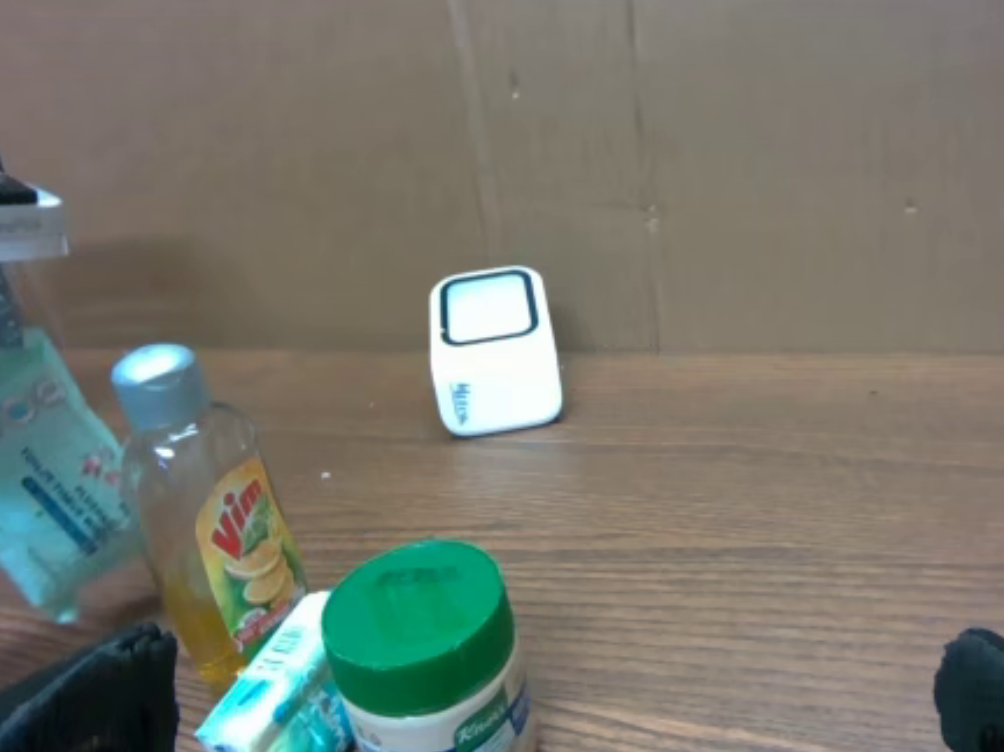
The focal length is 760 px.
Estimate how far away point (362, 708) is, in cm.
25.5
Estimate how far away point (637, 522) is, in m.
0.437
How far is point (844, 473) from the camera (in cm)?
45.6
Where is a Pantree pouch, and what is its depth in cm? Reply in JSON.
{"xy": [31, 480], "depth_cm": 34.9}
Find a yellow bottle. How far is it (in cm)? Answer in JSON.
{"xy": [201, 497], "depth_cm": 30.4}
